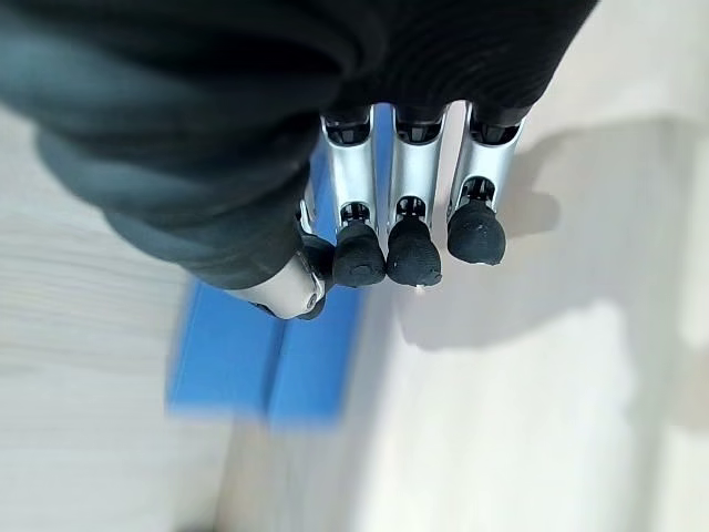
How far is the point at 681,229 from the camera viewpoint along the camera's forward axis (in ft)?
0.37

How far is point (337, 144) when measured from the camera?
4.50 inches

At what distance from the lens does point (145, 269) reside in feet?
1.06

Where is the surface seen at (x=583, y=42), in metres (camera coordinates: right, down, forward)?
(0.102, -0.102, 0.146)

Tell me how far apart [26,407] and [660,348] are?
40.5cm

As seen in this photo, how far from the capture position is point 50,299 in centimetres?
28.1

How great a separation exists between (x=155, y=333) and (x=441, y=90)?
34.2 cm

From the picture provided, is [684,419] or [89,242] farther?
[89,242]

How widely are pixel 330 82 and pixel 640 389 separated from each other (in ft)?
0.43

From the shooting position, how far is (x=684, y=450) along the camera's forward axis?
10.2cm

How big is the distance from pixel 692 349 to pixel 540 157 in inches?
3.56

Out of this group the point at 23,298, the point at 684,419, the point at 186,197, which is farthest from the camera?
the point at 23,298

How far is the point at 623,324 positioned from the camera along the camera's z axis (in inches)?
4.69

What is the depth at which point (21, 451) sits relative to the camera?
0.912 ft

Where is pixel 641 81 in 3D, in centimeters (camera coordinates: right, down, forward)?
(11.1, -7.5, 12.8)

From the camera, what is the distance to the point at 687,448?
0.333ft

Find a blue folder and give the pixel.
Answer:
(255,355)

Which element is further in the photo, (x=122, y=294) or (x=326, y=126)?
(x=122, y=294)
